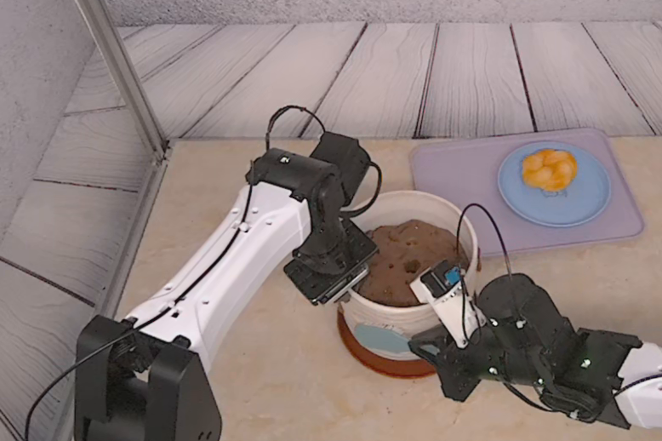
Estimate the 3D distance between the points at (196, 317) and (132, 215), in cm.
79.7
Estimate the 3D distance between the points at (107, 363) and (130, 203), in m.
0.805
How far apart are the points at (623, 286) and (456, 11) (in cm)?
52.3
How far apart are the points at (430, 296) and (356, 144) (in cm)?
18.9
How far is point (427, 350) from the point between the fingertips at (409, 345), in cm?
2.5
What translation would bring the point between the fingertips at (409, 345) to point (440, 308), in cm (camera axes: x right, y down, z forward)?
3.6, -6.1, -8.2
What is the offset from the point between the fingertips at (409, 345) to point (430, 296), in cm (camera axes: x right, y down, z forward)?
2.6, -7.4, -8.2
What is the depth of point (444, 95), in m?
1.191
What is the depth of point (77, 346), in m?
0.467
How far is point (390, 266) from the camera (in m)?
0.915
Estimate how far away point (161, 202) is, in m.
1.156
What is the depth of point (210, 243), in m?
0.544
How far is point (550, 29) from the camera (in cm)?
108.4
